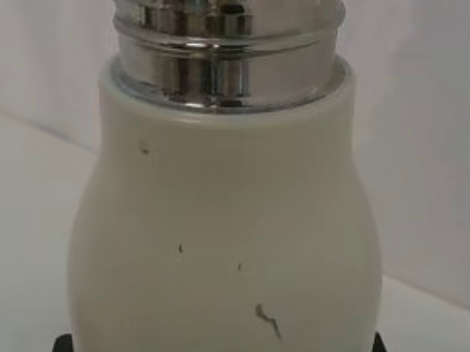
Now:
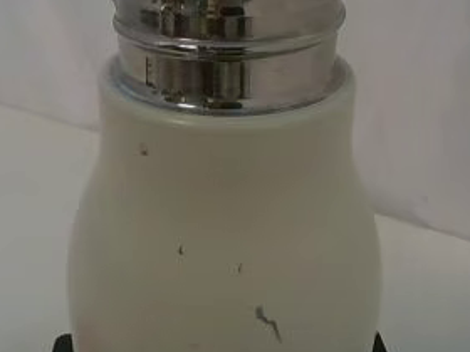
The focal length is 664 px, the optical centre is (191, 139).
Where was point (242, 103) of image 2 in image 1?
moved
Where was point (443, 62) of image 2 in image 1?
[366, 102]
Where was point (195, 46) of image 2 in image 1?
moved
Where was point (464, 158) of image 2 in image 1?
[376, 189]
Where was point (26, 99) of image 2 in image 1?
out of view
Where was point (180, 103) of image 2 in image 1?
moved
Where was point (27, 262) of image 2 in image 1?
out of view
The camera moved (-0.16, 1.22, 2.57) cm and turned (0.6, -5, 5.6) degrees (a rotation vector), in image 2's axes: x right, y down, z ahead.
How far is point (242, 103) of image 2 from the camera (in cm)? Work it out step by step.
Match in image 1: it moved, so can't triangulate
Depth by eye ≈ 11.0 cm
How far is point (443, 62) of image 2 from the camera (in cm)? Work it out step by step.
Match in image 1: (366, 102)
Lens distortion: small
Without the rotation = (366, 102) rotated by (-0.6, 5, -5.6) degrees = (425, 88)
Parallax in y = 88 − 62 = 26 px
Pixels from centre = 88 − 139 = -51 px
Depth = (focal length × move down − pixels from centre × move ahead) ÷ parallax = (664 × 1.22 − (-51) × 2.57) ÷ 26 = (810.08 − (-131.07)) ÷ 26 = 941.15 ÷ 26 = 36.2 cm
